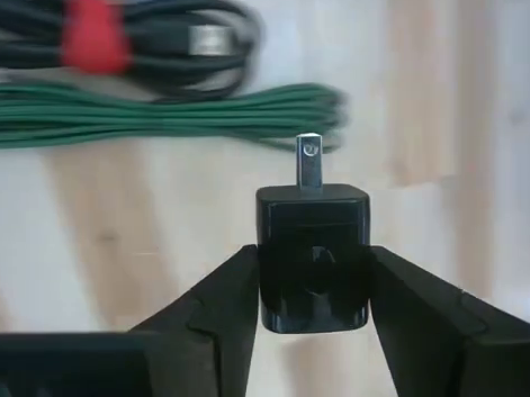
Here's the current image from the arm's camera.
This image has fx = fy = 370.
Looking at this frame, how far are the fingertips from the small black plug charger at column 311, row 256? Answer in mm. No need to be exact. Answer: Roughly 13 millimeters
